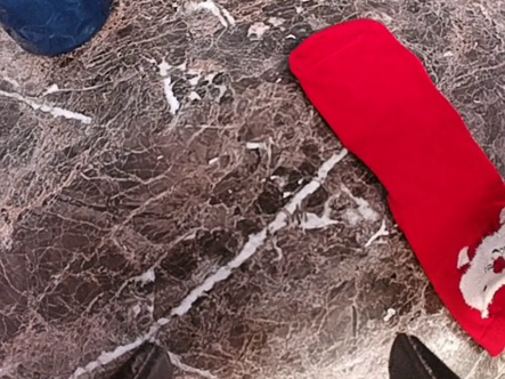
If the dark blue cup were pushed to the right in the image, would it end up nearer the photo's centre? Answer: yes
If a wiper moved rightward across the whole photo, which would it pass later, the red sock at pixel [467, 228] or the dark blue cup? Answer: the red sock
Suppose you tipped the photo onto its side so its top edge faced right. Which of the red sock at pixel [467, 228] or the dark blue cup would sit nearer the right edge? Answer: the dark blue cup
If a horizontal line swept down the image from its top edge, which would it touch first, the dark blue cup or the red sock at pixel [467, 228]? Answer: the dark blue cup
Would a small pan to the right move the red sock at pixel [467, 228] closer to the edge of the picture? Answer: no
